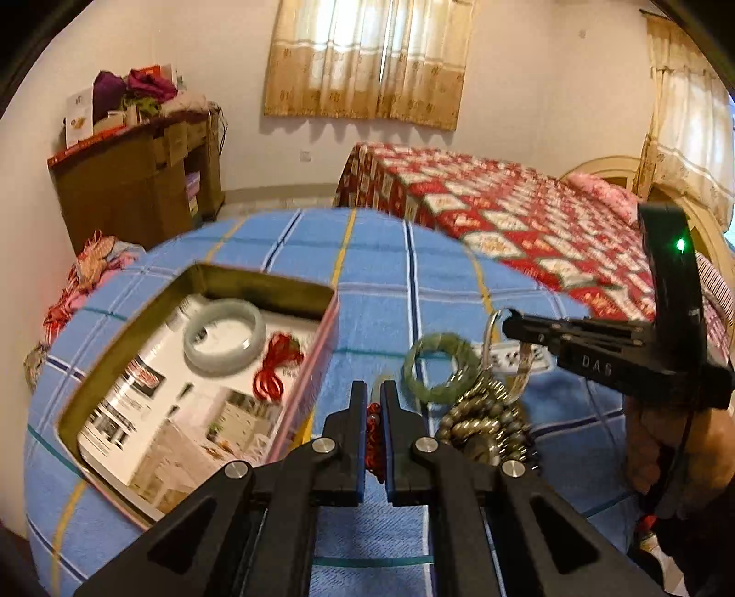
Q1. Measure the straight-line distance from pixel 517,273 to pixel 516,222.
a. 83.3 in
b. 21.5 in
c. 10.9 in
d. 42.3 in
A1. c

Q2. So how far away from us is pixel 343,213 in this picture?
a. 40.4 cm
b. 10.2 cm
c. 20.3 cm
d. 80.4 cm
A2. a

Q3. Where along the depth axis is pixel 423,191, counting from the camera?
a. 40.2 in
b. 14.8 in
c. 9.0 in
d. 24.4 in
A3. d

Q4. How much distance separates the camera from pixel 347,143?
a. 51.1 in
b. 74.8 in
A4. b

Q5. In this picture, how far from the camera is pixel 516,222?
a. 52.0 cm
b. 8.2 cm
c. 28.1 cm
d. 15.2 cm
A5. a

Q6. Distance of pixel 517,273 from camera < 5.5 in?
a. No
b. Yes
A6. a

